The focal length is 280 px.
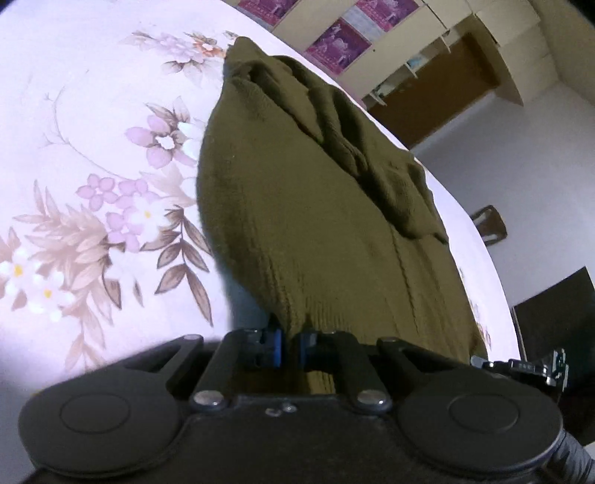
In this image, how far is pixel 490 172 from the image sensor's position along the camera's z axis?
205.1 centimetres

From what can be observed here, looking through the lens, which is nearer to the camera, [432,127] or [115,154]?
[115,154]

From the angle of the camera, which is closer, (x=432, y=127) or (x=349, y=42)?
(x=349, y=42)

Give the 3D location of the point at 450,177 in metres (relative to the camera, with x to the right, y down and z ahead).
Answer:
(1.625, -0.774, 2.442)

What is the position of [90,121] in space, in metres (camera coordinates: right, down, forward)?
(-0.112, -0.073, 0.111)

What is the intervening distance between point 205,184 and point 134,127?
59mm

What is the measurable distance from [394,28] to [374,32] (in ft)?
0.599

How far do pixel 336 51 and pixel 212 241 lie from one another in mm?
2455

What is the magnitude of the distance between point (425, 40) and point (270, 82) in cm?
244.7

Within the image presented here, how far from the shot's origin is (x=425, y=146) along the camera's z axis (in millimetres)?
2824

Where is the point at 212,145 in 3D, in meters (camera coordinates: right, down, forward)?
(-0.052, -0.070, 0.165)

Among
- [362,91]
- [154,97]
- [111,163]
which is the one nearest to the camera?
[111,163]

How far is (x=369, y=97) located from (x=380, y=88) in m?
0.166

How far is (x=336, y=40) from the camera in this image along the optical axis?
5.887ft

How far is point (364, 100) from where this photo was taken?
247.7cm

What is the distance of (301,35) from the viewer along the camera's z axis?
1.774 meters

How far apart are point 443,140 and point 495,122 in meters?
0.687

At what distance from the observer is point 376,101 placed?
2428 mm

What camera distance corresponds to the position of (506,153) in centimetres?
192.1

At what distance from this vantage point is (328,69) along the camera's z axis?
201.9cm

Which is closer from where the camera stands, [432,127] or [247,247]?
[247,247]

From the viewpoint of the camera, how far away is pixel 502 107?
2.009 m

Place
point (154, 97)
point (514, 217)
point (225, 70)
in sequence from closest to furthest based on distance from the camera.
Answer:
point (154, 97) → point (225, 70) → point (514, 217)
